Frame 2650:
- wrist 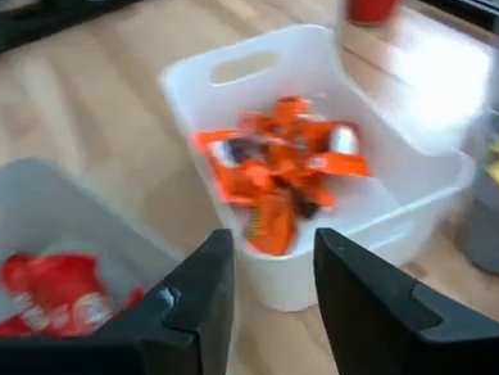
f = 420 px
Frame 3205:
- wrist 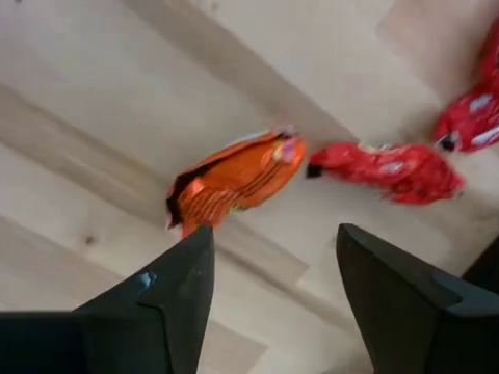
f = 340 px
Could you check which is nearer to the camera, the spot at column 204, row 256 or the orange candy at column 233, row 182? The spot at column 204, row 256.
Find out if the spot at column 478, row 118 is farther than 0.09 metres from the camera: Yes.
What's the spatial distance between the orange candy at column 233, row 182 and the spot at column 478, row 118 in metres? 0.129 metres.
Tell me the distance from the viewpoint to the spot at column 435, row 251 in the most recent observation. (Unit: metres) 0.210 metres.
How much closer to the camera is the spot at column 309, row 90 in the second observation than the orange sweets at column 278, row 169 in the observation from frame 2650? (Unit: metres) 0.147 metres.
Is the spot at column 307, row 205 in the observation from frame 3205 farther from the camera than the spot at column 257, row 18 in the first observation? No.
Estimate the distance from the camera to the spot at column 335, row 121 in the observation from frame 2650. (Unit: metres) 0.339 metres.
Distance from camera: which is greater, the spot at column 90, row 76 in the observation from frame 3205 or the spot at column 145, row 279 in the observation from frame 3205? The spot at column 90, row 76 in the observation from frame 3205.
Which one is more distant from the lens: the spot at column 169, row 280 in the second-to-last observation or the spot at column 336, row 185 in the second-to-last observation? The spot at column 336, row 185 in the second-to-last observation.
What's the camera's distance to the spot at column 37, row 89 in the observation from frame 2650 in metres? 0.467 metres.
